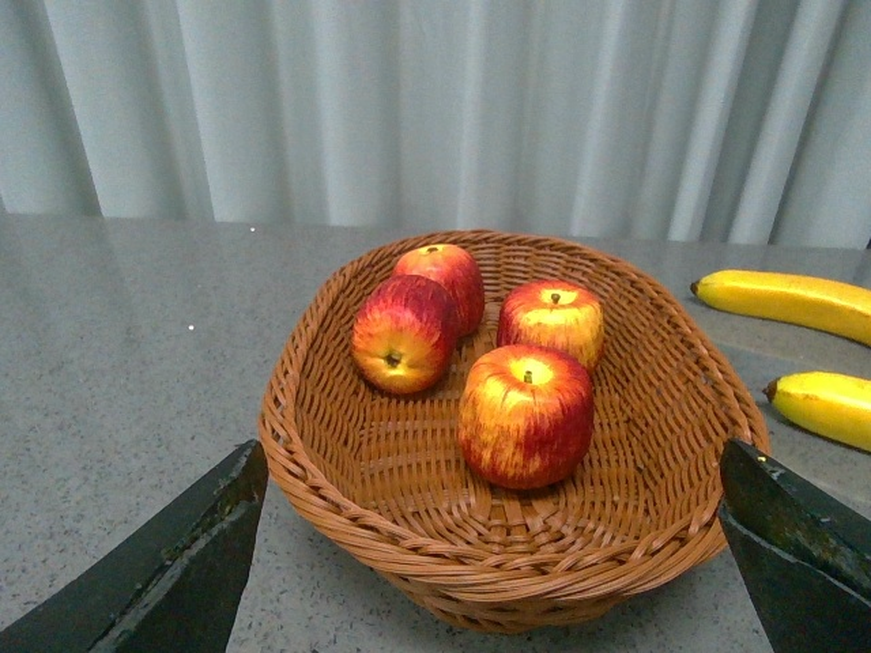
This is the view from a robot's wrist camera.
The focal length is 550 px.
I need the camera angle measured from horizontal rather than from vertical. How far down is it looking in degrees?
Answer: ~29 deg
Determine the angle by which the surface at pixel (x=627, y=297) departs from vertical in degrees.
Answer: ~32 deg
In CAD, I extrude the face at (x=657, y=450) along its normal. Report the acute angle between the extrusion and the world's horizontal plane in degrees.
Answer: ~29 deg
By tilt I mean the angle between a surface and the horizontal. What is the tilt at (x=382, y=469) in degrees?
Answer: ~1 deg
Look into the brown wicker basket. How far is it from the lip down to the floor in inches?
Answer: ~2.3 inches
